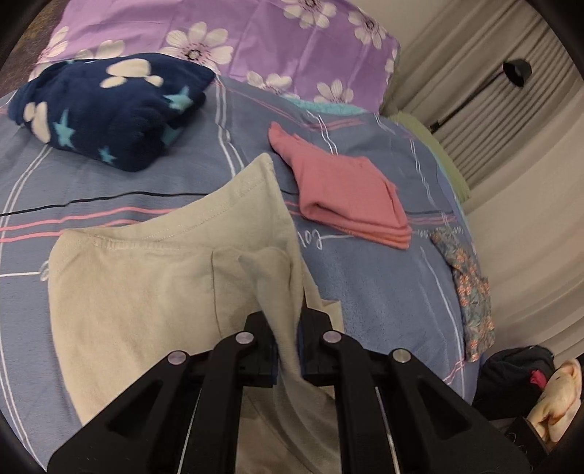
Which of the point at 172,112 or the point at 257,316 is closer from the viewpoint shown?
the point at 257,316

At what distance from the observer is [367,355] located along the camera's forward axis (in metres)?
0.066

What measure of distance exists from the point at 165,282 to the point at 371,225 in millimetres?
260

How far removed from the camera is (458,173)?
2.466 feet

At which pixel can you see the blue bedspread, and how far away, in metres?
(383,277), 0.284 metres

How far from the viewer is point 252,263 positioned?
0.330 feet

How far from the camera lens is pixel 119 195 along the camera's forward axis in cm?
17.7

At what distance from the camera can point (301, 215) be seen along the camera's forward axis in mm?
271

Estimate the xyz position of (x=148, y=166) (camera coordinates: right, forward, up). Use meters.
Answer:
(-0.166, 0.216, 0.084)

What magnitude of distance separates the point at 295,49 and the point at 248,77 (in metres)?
0.232

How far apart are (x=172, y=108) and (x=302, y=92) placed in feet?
2.131

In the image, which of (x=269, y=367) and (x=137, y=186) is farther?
(x=137, y=186)

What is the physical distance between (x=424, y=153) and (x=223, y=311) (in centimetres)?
80.5

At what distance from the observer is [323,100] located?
75.4cm

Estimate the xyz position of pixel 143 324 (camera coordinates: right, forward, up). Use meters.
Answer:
(-0.099, 0.120, -0.059)

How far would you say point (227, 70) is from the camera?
548mm

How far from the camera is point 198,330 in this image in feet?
0.413

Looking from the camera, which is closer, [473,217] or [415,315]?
[415,315]

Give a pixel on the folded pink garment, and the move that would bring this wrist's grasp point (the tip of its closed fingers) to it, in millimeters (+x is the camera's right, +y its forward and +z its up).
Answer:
(350,197), offset (82, 161, 89)
